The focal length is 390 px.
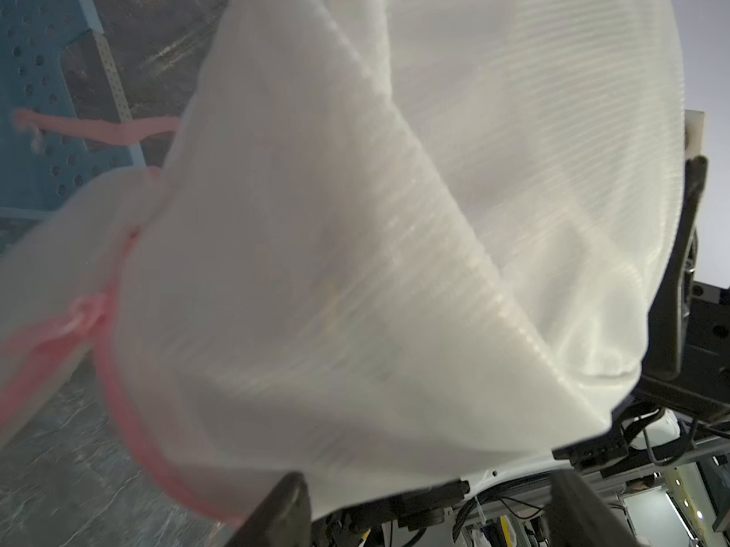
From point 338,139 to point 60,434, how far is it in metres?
0.309

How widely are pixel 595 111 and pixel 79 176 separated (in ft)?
1.118

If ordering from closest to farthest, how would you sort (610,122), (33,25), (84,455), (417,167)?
(417,167) < (610,122) < (84,455) < (33,25)

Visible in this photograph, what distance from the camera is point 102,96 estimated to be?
12.06 inches

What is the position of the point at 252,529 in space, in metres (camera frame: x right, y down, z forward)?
(-0.020, 0.044, 0.076)

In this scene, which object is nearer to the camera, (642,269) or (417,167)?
(417,167)

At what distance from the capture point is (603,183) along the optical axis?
8.7 centimetres

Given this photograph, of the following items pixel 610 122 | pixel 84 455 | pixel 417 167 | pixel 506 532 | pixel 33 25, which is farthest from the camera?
pixel 506 532

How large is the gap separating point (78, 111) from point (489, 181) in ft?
1.102

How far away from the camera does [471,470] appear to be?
3.72 inches

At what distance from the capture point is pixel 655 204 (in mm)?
93

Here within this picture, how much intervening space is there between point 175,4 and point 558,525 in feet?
2.287

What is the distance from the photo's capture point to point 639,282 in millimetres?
93

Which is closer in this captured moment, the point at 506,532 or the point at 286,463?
the point at 286,463

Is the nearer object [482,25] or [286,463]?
[482,25]

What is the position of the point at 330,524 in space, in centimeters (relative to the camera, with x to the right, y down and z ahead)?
(-3.5, 25.7, 44.2)

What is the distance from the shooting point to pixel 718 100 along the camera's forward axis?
540 mm

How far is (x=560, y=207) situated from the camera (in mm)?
83

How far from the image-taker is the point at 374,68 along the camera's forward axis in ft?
0.209

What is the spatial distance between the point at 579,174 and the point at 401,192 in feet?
0.164

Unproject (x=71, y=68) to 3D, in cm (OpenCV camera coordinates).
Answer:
(-20.4, -13.7, 31.4)

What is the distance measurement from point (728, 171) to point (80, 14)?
2.670 ft

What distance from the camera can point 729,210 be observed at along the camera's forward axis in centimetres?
55.2
